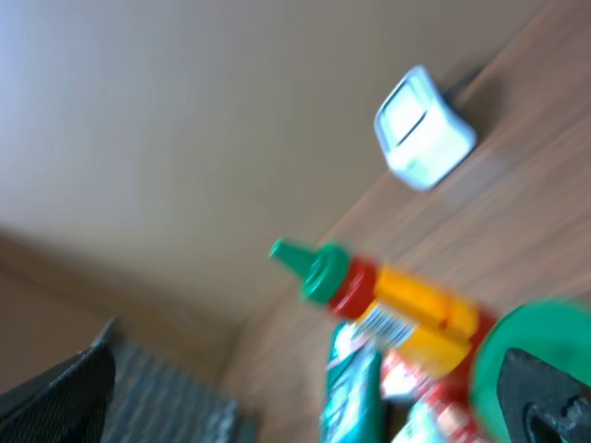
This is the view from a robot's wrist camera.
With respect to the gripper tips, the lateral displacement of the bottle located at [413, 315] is 6 centimetres right.
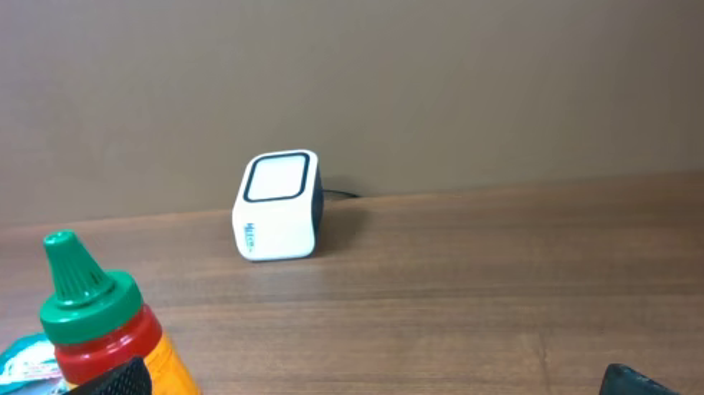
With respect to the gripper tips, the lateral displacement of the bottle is 12 centimetres left.
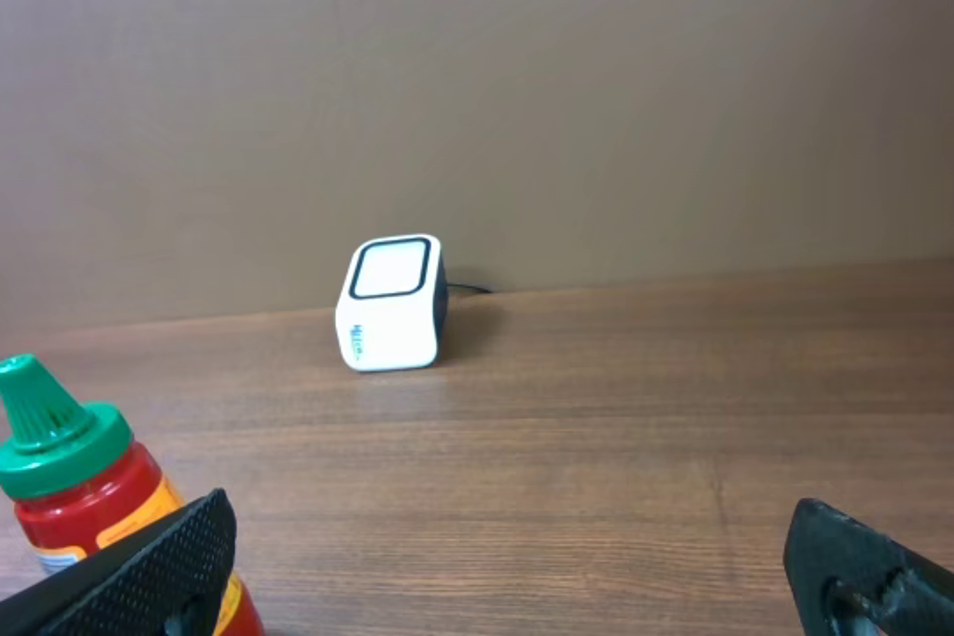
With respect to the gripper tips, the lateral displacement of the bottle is 14 centimetres left.
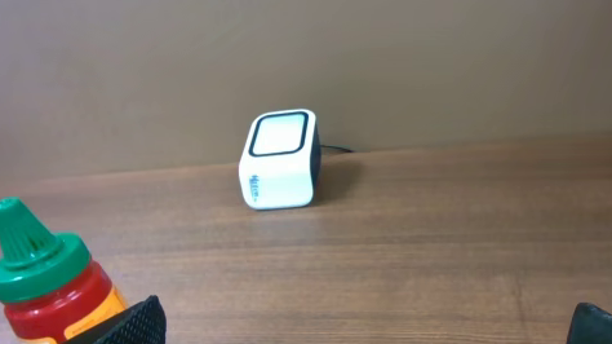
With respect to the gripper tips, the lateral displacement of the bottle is 14 centimetres left.
